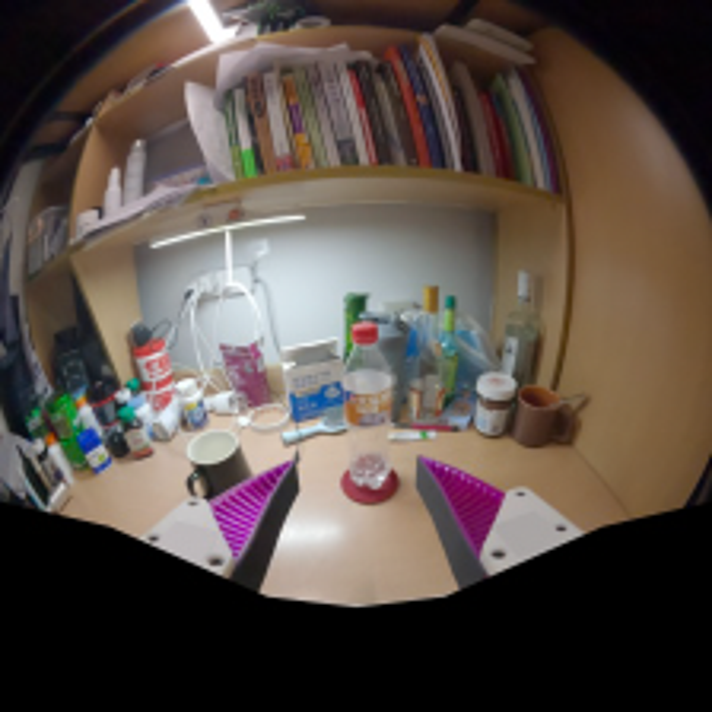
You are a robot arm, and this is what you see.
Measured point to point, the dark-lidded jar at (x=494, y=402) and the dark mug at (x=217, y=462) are 480 mm apart.
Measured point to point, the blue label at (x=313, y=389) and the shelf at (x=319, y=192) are 388 mm apart.
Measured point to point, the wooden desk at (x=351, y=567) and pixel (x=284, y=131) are 625 mm apart.
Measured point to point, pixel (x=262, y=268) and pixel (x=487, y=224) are 679 mm apart.
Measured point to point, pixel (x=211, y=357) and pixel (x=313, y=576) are 701 mm apart.
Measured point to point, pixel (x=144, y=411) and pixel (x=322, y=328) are 534 mm apart.
